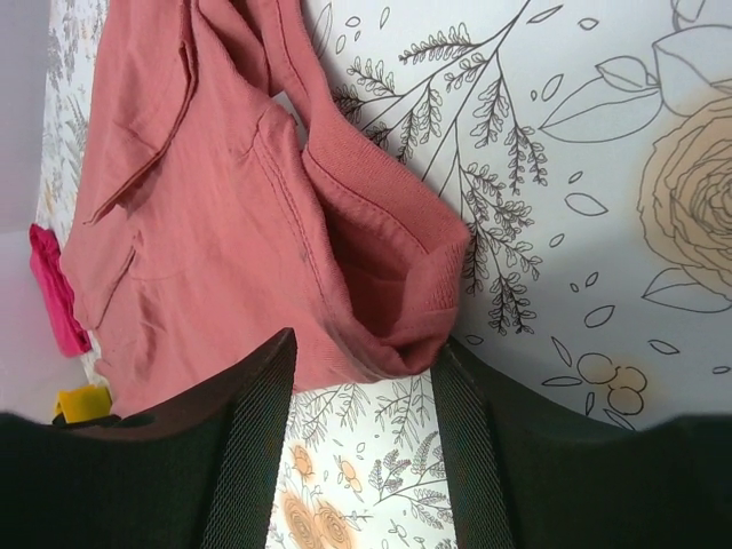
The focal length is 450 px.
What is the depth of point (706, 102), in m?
0.085
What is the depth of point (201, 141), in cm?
22.4
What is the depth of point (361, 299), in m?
0.153
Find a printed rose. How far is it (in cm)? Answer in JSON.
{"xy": [684, 205], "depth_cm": 9.1}
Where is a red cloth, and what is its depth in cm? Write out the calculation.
Location: (72, 340)
Edges: (33, 224), (76, 354)
Size in pixels = sqrt((76 - 33)^2 + (354 - 224)^2) = 137 px
Real size: about 21.5 cm
Distance from the camera = focal length * real size / size in pixels = 450 * 21.5 / 137 = 70.6 cm
